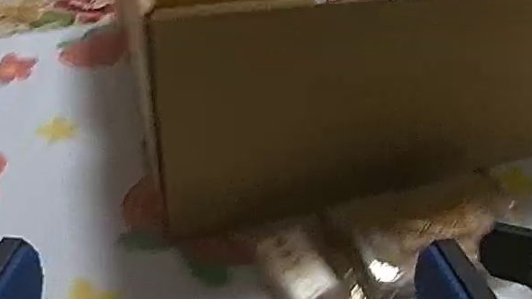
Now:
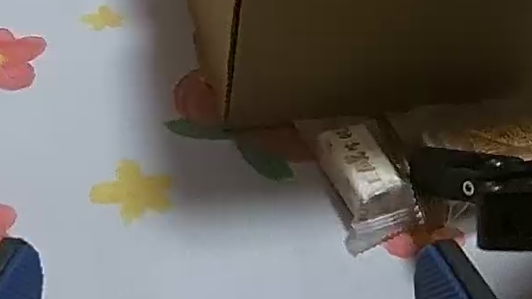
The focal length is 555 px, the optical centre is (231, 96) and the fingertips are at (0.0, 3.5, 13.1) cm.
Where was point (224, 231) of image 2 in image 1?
out of view
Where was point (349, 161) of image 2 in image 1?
[284, 269]
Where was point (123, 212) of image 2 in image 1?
out of view
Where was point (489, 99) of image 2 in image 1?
[427, 184]
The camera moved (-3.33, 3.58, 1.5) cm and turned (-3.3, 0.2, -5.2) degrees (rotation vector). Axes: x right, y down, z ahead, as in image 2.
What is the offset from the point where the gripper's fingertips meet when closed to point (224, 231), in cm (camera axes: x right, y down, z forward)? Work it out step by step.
In image 1: out of view, so can't triangulate
Depth ≈ 20.4 cm
Right of the camera = (x − centre x) × depth / focal length = (224 − 231) × 20.4 / 555 = -0.3 cm
Down from the camera = (y − centre y) × depth / focal length = (231 − 96) × 20.4 / 555 = 5.0 cm
Offset = (right, down, depth) − fingertips = (-0.3, 5.0, 20.4) − (0.0, 3.5, 13.1) = (-0.3, 1.5, 7.3) cm
Would the fingertips close on that exact spot? no
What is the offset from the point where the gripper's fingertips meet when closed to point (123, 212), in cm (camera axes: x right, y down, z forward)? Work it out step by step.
In image 1: out of view, so can't triangulate
Depth ≈ 20.6 cm
Right of the camera = (x − centre x) × depth / focal length = (123 − 231) × 20.6 / 555 = -4.0 cm
Down from the camera = (y − centre y) × depth / focal length = (212 − 96) × 20.6 / 555 = 4.3 cm
Offset = (right, down, depth) − fingertips = (-4.0, 4.3, 20.6) − (0.0, 3.5, 13.1) = (-4.0, 0.8, 7.5) cm
Would the fingertips close on that exact spot? no
